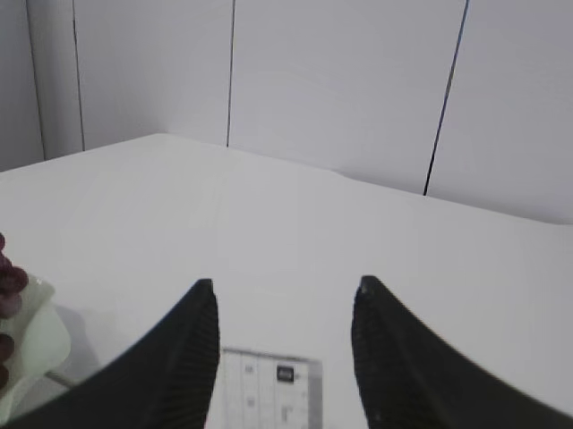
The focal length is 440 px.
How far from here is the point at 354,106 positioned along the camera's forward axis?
0.78m

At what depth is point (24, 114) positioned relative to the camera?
109.3cm

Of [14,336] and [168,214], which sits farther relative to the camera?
[168,214]

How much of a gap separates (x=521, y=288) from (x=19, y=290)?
1.566 feet

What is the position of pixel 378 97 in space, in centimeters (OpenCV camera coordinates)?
(15.4, -17.0, 75.2)

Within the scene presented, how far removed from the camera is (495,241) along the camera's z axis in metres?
0.59

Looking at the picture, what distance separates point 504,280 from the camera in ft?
1.63

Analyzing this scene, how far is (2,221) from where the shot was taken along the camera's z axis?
0.52 m

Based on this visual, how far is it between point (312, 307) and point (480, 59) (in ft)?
1.58

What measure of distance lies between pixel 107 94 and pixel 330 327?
2.808 ft

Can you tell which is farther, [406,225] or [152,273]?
[406,225]

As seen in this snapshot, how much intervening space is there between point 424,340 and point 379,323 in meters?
0.01

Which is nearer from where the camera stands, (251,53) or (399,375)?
(399,375)

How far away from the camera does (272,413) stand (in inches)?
4.90

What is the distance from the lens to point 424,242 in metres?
0.57

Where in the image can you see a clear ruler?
(269, 389)

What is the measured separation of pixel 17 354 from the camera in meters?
0.29

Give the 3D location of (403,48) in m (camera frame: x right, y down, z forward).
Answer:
(0.185, -0.239, 0.710)
